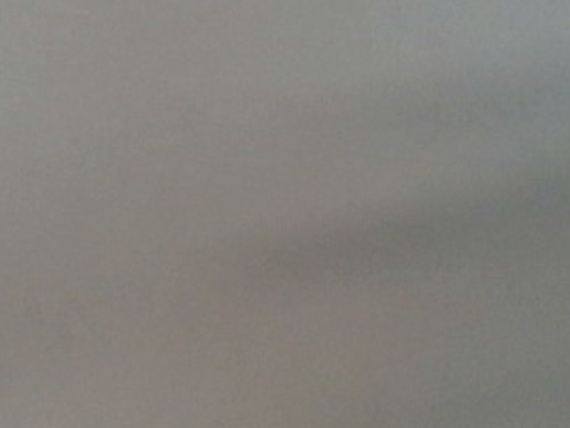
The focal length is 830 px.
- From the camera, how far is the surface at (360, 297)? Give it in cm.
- Looks like 55.9 centimeters.
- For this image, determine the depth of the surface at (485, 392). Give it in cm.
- It's 59.2 centimeters away.
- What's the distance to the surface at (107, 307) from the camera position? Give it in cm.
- Looks like 52.6 centimeters.
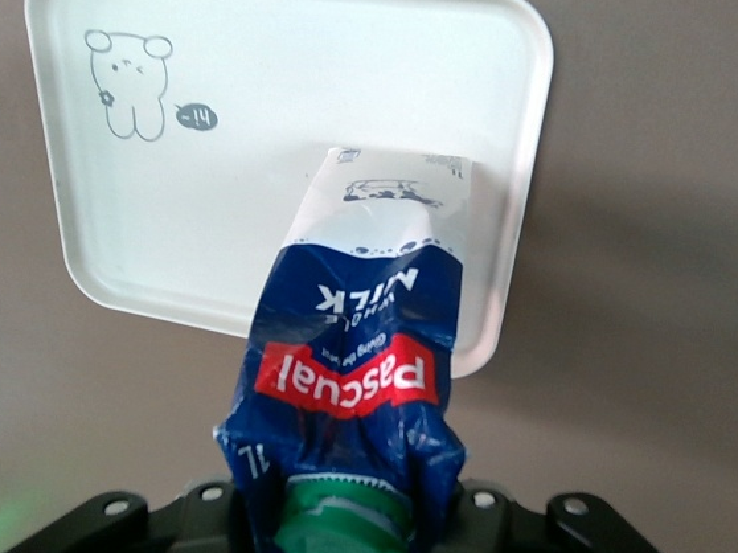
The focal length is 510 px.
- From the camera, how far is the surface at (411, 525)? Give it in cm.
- Looks like 11.8 centimeters.
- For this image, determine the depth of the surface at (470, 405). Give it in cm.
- It's 34.3 centimeters away.
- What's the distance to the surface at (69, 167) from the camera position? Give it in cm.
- Looks like 35.7 centimeters.
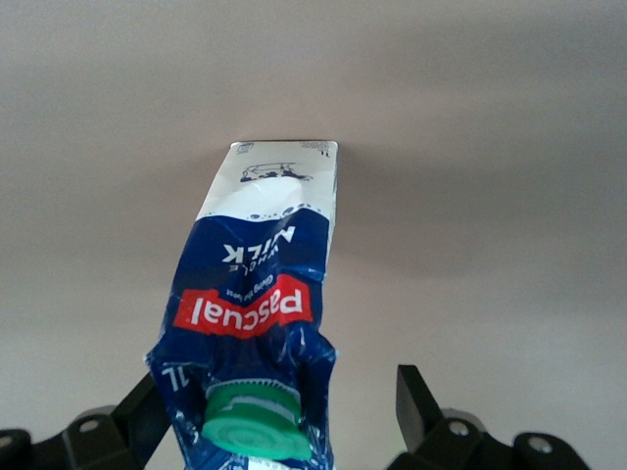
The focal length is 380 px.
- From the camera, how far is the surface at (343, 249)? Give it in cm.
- Looks like 31.3 centimeters.
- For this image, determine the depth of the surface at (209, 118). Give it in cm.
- It's 25.8 centimeters away.
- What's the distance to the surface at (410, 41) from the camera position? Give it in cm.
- Looks like 22.7 centimeters.
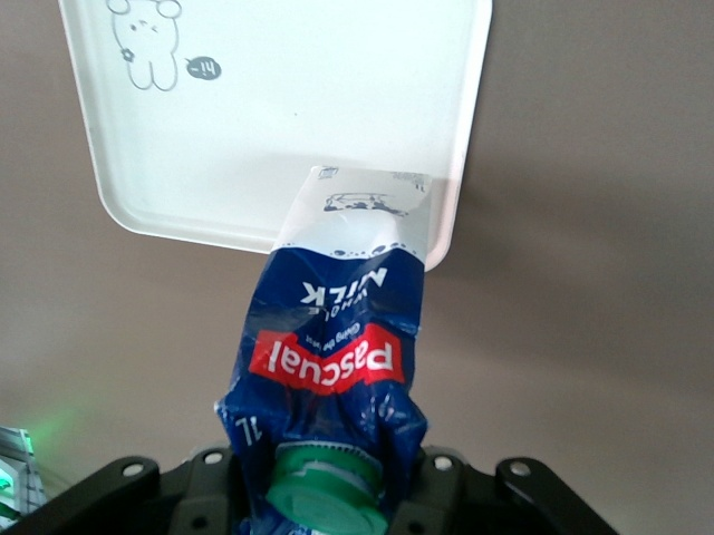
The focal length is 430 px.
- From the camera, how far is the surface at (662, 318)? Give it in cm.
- Looks like 33.8 centimeters.
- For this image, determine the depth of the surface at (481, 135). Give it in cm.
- It's 30.9 centimeters away.
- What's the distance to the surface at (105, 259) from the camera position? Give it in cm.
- Looks like 43.0 centimeters.
